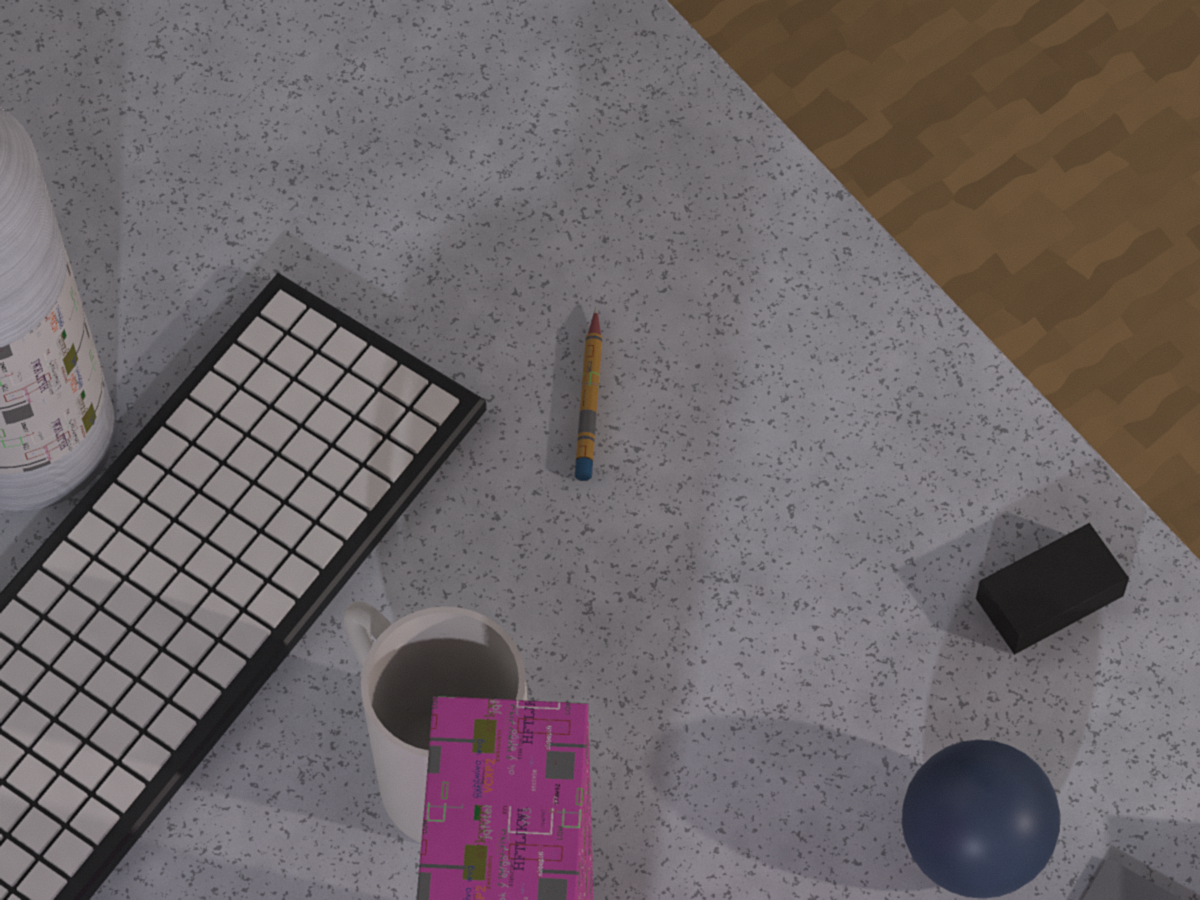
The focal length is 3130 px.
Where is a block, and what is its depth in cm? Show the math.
Position in the image: (1052, 588)
Edges: (991, 620), (1112, 555)
Apparent size = √((1112 - 991)² + (620 - 555)²) = 137 px
True size ≈ 6.6 cm
Depth = focal length × true size / apparent size = 3130 × 6.6 / 137 = 150.8 cm
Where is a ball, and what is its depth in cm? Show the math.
Position in the image: (981, 819)
Edges: (945, 747), (1016, 889)
Apparent size = √((1016 - 945)² + (889 - 747)²) = 159 px
True size ≈ 7.0 cm
Depth = focal length × true size / apparent size = 3130 × 7.0 / 159 = 137.8 cm
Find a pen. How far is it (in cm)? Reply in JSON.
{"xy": [589, 400], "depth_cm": 155.0}
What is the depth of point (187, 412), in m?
1.54
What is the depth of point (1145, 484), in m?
2.34
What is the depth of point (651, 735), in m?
1.48
